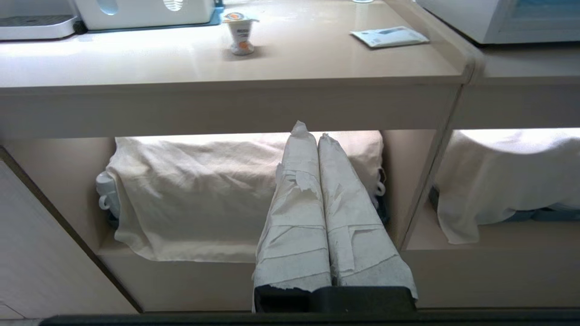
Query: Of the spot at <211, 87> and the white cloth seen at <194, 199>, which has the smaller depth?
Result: The spot at <211, 87>, by the look of it.
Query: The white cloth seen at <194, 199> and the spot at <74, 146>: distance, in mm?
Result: Looks like 313 millimeters.
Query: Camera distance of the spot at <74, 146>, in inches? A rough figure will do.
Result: Somewhere near 28 inches.
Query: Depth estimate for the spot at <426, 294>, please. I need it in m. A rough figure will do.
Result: 0.94 meters from the camera.
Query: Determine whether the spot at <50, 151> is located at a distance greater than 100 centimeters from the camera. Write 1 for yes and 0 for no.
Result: 0
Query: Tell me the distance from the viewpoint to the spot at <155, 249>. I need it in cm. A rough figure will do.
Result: 78 centimeters, roughly.
